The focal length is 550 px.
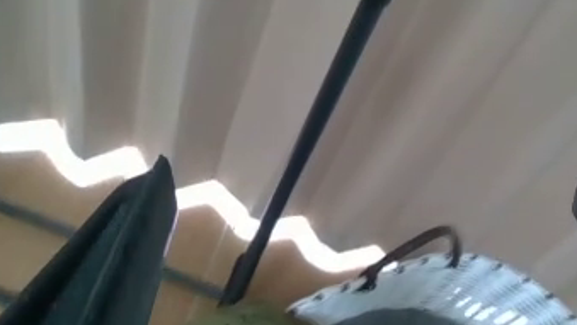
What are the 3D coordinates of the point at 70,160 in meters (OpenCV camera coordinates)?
(-0.407, 0.000, 1.090)

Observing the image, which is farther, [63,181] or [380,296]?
[63,181]

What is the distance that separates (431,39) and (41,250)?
730mm

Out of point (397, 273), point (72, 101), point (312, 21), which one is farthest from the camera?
point (72, 101)

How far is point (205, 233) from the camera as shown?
1.077 metres

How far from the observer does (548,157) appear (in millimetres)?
985

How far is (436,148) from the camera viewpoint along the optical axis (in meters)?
1.030

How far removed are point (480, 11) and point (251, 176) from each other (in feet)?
1.863

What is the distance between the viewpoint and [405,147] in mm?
1043

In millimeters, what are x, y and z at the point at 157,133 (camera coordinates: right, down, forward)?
(-255, -54, 1137)

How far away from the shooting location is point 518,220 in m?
1.124

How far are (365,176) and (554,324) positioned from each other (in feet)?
1.644

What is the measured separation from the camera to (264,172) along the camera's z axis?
116.3 cm

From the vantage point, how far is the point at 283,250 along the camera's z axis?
113.7 centimetres

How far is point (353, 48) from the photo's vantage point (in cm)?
50.1

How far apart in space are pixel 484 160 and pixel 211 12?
555mm

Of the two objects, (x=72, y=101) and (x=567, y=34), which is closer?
(x=567, y=34)

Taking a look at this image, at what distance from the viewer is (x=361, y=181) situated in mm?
1143

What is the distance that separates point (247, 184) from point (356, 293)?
539 millimetres

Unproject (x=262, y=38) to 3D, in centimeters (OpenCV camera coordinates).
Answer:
(-3.7, -19.6, 91.3)

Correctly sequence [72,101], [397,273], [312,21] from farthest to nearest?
1. [72,101]
2. [312,21]
3. [397,273]

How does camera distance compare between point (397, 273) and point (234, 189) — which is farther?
point (234, 189)

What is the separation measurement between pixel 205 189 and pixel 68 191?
0.252m
